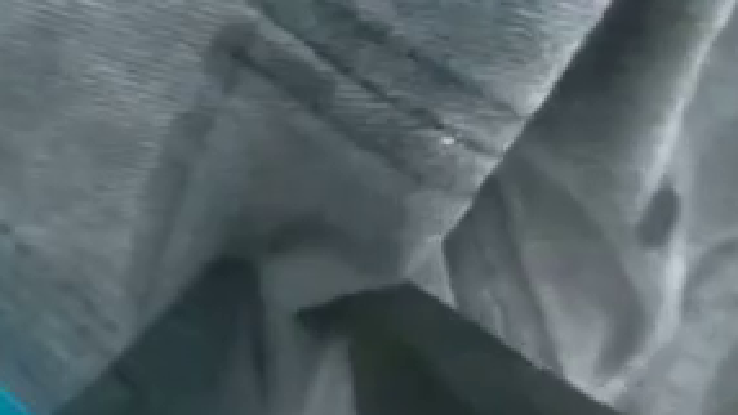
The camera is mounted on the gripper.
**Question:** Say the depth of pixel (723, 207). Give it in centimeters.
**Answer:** 13.3 cm

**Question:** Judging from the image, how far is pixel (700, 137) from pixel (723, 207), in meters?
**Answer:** 0.014 m

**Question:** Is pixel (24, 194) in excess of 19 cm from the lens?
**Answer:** no

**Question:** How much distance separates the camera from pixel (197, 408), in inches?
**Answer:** 2.7 in

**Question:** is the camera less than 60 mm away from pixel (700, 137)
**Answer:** no

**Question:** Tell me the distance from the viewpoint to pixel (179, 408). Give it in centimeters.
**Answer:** 6.6 cm

